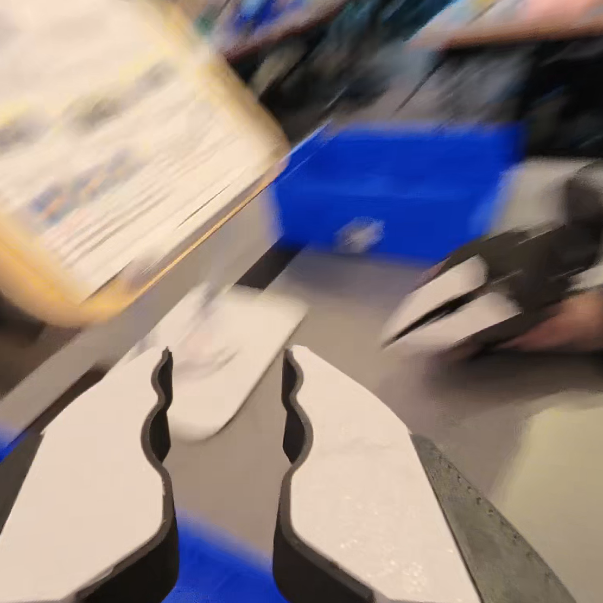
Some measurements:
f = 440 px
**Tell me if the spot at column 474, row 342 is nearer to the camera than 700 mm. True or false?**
true

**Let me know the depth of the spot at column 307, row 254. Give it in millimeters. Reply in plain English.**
Estimated at 671 mm.

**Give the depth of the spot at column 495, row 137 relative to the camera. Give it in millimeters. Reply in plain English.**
Maybe 708 mm.

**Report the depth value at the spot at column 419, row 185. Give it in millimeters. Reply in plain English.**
I'd say 779 mm.

